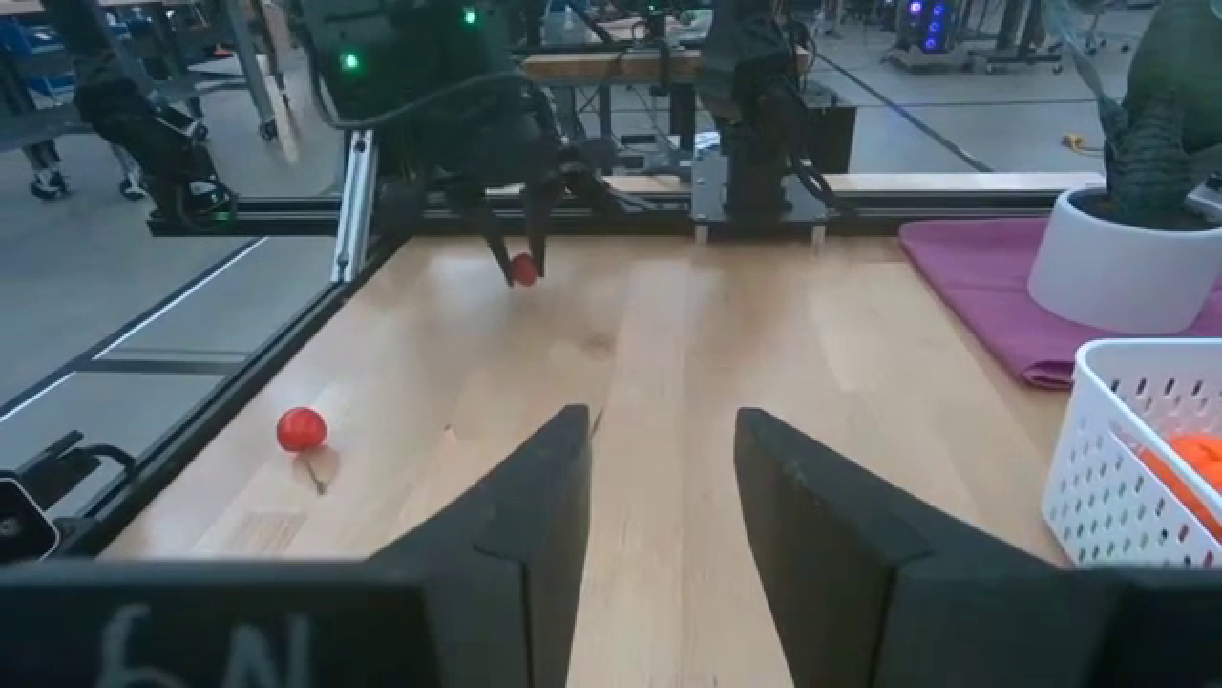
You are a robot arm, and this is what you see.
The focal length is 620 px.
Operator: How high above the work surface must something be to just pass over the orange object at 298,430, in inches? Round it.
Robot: 1 inch
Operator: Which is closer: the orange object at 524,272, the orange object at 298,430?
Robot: the orange object at 298,430
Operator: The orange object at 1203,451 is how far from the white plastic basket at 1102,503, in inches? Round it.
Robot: 2 inches
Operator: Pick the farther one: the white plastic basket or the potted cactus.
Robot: the potted cactus
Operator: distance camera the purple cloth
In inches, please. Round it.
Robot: 19 inches
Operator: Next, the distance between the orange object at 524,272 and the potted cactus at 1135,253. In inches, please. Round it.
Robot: 16 inches
